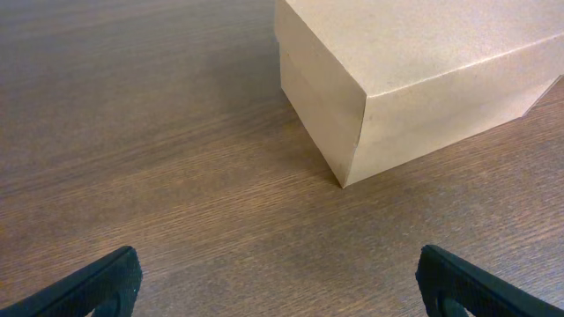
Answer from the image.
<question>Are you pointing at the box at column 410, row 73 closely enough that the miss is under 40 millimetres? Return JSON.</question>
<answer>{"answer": false}</answer>
